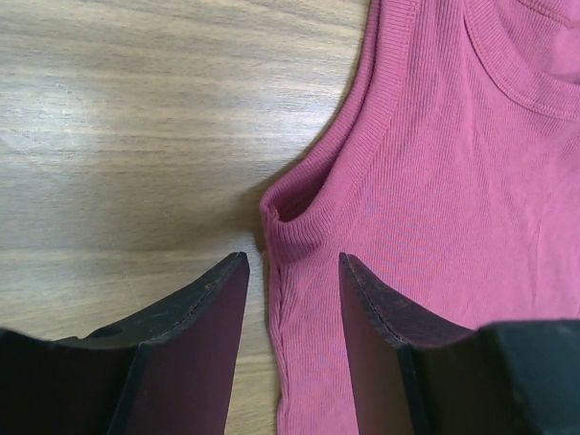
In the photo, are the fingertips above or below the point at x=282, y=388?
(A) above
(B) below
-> A
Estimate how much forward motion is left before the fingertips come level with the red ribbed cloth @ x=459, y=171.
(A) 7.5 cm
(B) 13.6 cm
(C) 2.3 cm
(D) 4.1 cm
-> A
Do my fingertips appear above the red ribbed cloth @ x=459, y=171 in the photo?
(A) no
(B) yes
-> A
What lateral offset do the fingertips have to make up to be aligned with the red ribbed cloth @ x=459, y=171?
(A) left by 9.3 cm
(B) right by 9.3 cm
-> B
